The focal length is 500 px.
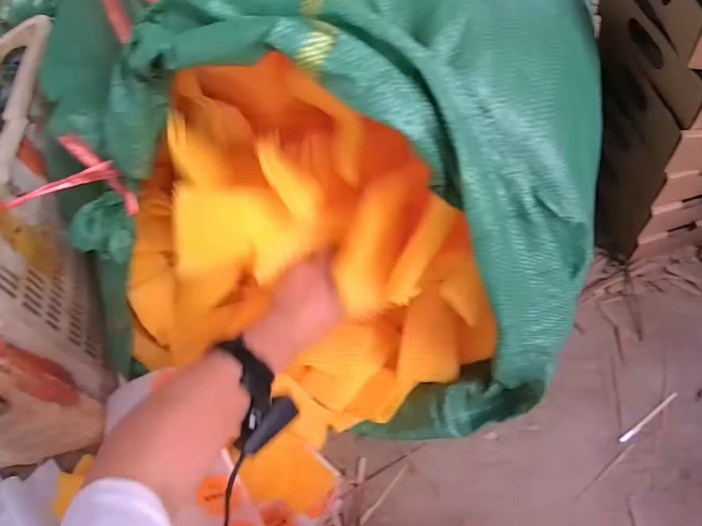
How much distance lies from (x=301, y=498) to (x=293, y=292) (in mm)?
282

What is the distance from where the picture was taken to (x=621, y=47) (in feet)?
1.587

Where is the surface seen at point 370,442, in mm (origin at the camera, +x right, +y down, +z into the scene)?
(22, 222, 583)

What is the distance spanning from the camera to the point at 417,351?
0.530 meters

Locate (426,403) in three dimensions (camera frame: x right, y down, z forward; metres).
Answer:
(0.084, 0.158, 0.538)

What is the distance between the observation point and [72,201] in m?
0.613

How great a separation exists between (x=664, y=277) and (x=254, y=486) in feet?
2.089

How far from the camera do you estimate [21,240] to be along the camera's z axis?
0.493m

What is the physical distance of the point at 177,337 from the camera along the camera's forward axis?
1.828 feet

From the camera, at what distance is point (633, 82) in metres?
0.482

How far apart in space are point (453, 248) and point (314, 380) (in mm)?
244

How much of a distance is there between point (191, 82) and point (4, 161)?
241mm

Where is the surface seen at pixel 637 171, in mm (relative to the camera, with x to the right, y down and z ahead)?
(347, -117, 524)

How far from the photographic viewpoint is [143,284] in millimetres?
537

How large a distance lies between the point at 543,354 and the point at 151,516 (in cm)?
34.2

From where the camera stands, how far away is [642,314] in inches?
23.37

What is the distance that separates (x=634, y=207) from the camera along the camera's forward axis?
0.554m
